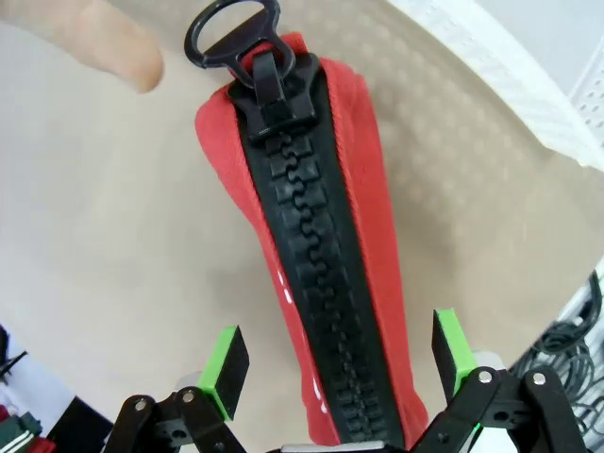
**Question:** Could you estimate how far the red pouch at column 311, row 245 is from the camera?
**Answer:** 0.102 m

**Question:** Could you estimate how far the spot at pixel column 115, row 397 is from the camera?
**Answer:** 0.272 m

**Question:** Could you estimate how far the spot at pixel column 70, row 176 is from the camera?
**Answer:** 0.208 m

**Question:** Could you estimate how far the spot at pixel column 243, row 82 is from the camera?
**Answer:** 0.112 m

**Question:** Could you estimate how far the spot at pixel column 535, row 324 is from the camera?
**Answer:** 0.212 m

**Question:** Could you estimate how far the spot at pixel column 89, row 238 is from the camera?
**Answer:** 0.221 m

